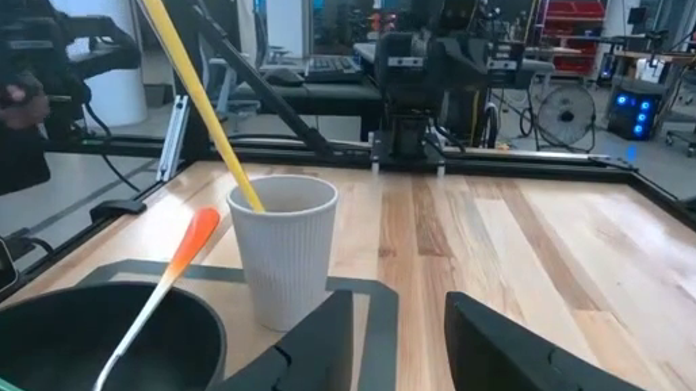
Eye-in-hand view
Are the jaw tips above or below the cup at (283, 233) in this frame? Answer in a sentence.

In the frame, the jaw tips are below the cup at (283, 233).

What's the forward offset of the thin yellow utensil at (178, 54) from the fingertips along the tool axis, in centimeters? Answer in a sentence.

Projected onto the approach axis, the distance from the fingertips to the thin yellow utensil at (178, 54) comes to 13.3cm.

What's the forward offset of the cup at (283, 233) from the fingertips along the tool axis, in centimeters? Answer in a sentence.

Projected onto the approach axis, the distance from the fingertips to the cup at (283, 233) comes to 18.3cm.

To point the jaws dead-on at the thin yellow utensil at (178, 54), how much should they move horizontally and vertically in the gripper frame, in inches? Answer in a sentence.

The alignment correction needed for the thin yellow utensil at (178, 54) in the gripper's frame is 3.9in left and 2.5in up.

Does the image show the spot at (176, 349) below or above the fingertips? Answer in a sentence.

In the image, the spot at (176, 349) is below the fingertips.

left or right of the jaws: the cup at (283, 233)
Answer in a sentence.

In this image, the cup at (283, 233) sits on the gripper's left.

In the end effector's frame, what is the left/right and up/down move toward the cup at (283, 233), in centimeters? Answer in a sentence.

The sideways and vertical offset from the gripper's axis to the cup at (283, 233) is 6.2cm left and 4.8cm down.

